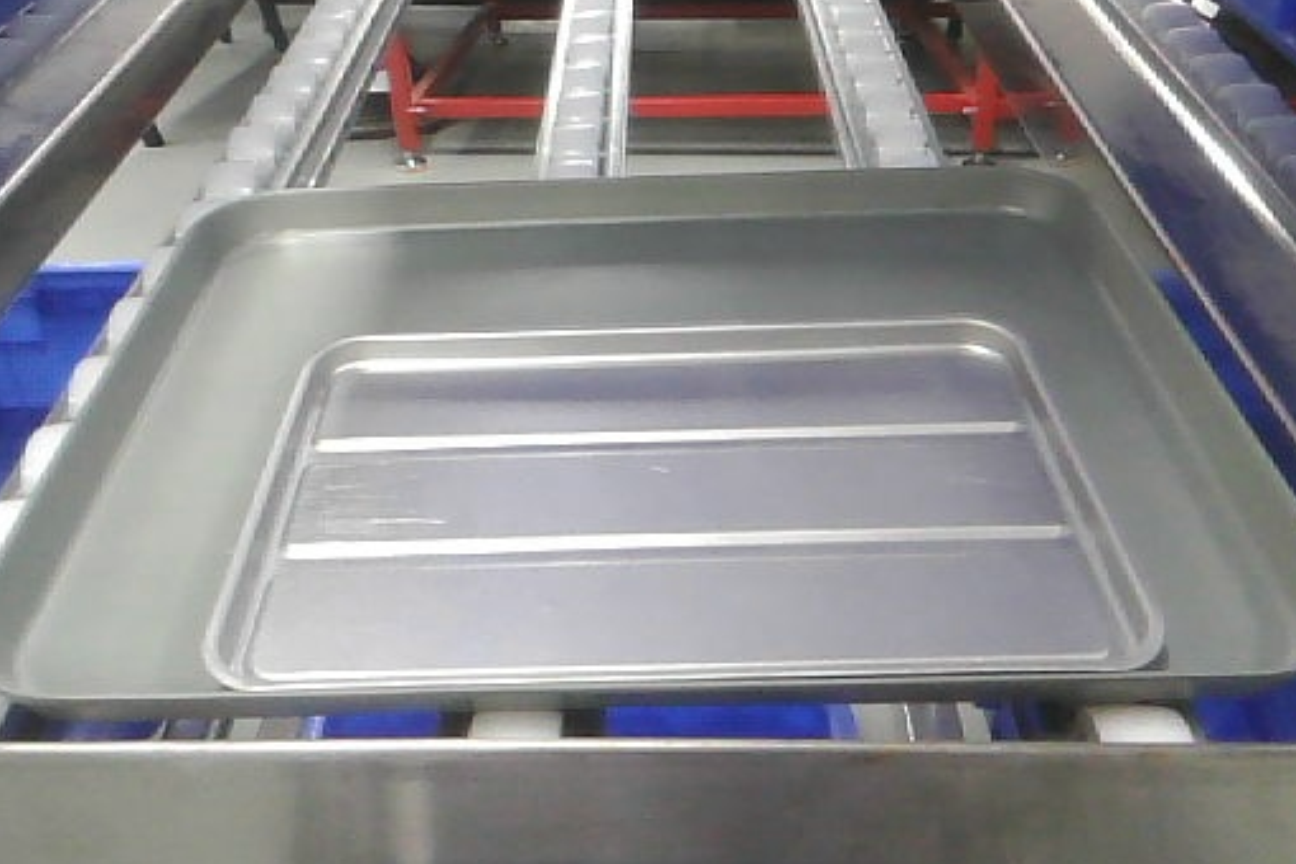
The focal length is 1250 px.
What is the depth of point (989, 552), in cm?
34.3
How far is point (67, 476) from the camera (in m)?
0.36
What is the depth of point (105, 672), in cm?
31.7
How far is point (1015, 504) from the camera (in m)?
0.36
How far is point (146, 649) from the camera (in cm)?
32.3
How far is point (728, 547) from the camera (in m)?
0.34
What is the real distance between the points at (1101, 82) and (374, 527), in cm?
38.6
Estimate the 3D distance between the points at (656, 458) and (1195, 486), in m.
0.16
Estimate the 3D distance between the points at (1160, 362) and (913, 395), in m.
0.08
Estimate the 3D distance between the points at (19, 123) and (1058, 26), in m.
0.48
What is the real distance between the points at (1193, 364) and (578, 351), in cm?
19.6
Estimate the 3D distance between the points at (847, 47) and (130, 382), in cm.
42.1
